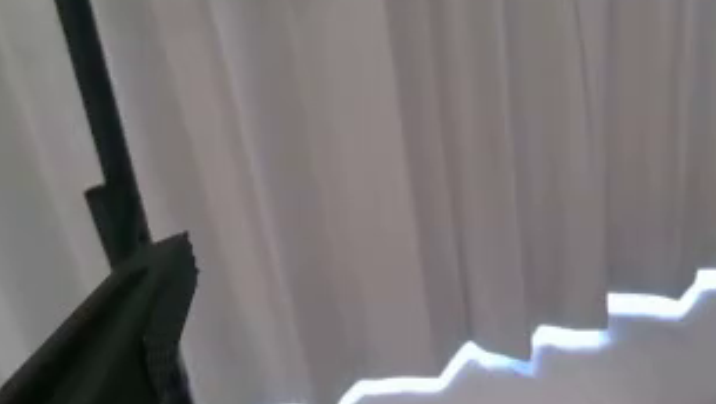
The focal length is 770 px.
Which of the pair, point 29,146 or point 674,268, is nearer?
point 29,146

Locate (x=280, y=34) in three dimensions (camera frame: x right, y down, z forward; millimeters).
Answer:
(-116, -257, 1229)

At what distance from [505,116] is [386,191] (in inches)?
9.93

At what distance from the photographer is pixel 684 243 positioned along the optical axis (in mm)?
1609

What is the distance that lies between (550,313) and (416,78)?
612mm

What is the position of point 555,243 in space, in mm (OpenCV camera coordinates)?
(406, 86, 1529)

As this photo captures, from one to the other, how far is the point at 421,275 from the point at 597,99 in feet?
1.524

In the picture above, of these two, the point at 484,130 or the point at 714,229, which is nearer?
the point at 484,130

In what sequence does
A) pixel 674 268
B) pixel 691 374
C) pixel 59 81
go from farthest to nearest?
pixel 674 268
pixel 691 374
pixel 59 81

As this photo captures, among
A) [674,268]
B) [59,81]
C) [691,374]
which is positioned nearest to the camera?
[59,81]

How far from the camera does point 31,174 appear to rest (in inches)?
50.76

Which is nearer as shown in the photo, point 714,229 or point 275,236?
point 275,236

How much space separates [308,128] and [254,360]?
1.531ft

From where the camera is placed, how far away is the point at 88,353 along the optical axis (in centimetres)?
17.6

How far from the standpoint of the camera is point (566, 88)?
4.543ft

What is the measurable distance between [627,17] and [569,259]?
0.485m

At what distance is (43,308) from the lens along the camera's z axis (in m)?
1.373

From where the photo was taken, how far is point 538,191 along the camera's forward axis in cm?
147.5

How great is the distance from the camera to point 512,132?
55.22 inches

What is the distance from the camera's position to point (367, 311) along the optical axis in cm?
148.3

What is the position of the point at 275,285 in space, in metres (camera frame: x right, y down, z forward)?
(-0.144, 0.153, 1.374)

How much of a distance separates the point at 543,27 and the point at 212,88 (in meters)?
0.572

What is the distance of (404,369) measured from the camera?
4.997 feet
